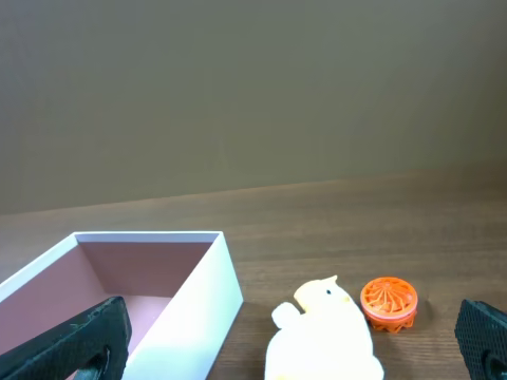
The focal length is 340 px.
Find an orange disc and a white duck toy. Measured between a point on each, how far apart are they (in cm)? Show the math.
Orange disc: pixel (391, 301), depth ~ 31.6 cm
White duck toy: pixel (321, 333), depth ~ 24.9 cm
Offset across the image ~ 6.8 cm
Depth offset = 31.6 - 24.9 = 6.7 cm
Distance = sqrt(offset across the image**2 + depth offset**2) = sqrt(6.8**2 + 6.7**2) = 9.5 cm
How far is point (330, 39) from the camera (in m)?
0.53
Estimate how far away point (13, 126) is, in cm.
63.9
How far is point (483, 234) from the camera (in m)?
0.42
